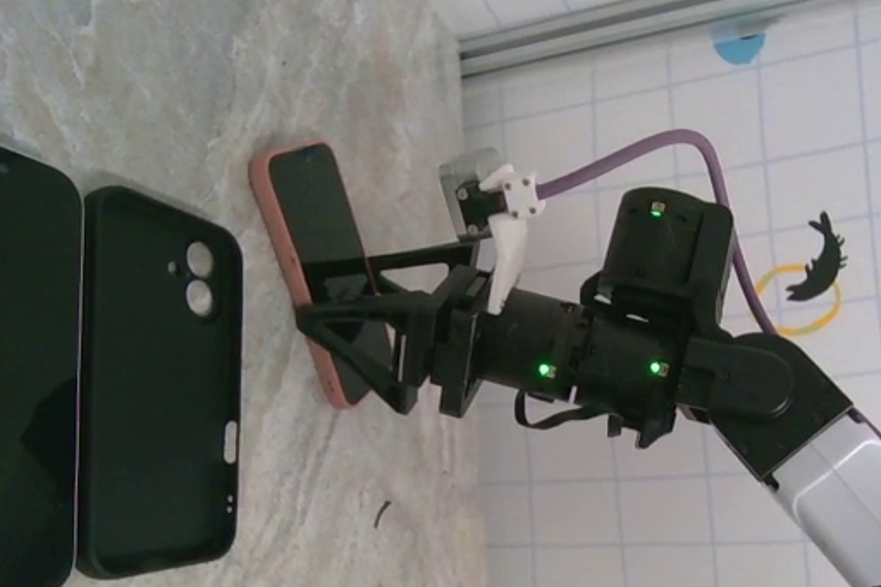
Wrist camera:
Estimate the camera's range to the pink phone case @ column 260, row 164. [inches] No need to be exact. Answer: About 13 in from the camera.
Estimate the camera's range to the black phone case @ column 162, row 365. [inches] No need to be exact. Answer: About 11 in from the camera.
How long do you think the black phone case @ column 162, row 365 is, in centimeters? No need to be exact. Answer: Best guess, 15 cm.
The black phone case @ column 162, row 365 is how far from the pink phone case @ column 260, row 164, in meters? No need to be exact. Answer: Somewhere around 0.12 m.
